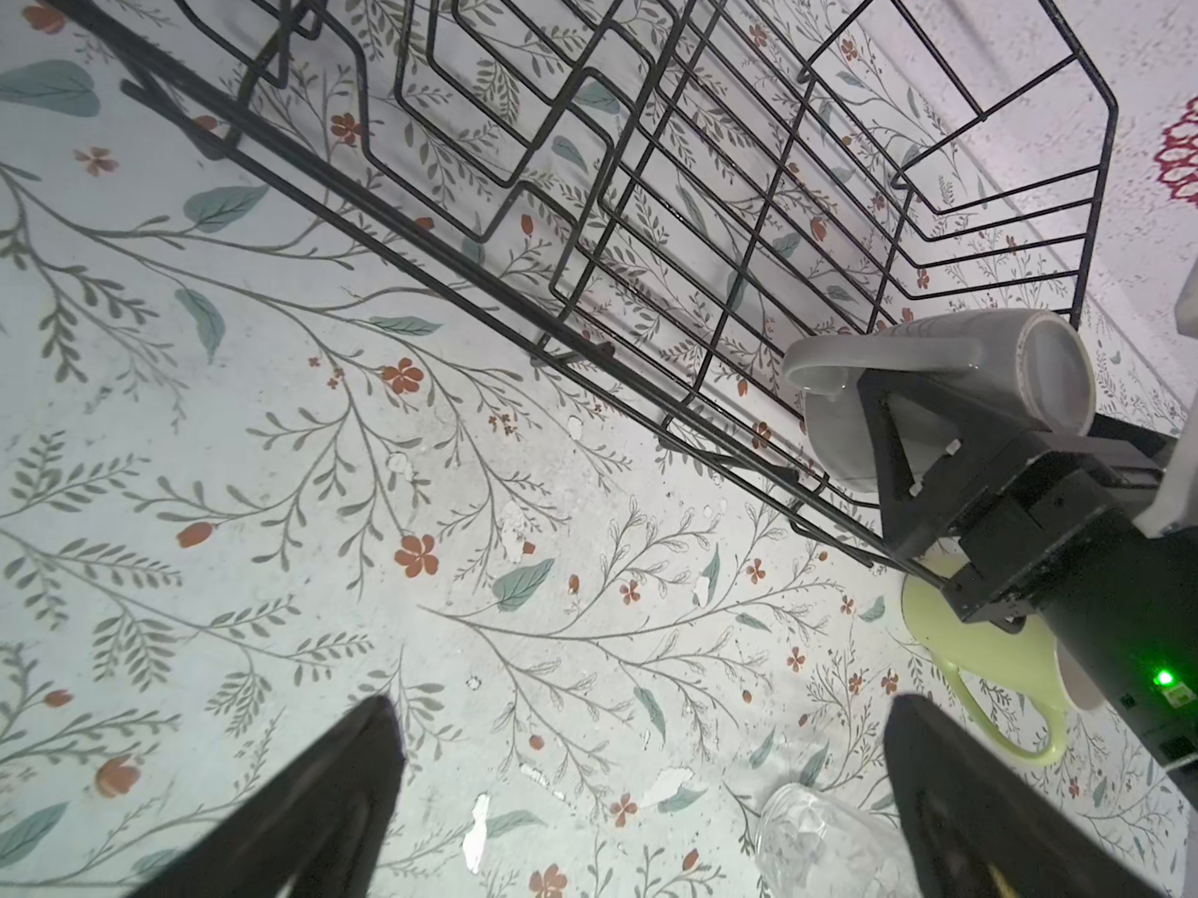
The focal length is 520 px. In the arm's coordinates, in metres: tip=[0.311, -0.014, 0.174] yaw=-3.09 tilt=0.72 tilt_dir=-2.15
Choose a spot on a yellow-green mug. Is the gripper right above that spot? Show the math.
Yellow-green mug: at (1023, 660)
Spot straight below the gripper: (477, 578)
Offset right in the picture ≈ 0.295 m
Offset up in the picture ≈ -0.057 m
Picture right, in the arm's axes = (cos(yaw), sin(yaw)) = (cos(-3.09), sin(-3.09)) = (-0.999, -0.052)
Picture up, in the arm's axes = (-sin(yaw), cos(yaw)) = (0.052, -0.999)
Move = offset right × picture right + offset up × picture up = 0.295 × (-0.999, -0.052) + (-0.057) × (0.052, -0.999) = (-0.298, 0.042) m
Target = tip + move = (0.311, -0.014) + (-0.298, 0.042) = (0.013, 0.028) m
Distance to move = √((-0.298)² + 0.042²) = 0.301 m
Lined up (within 0.02 m)? 0.301 ≥ 0.02, so no
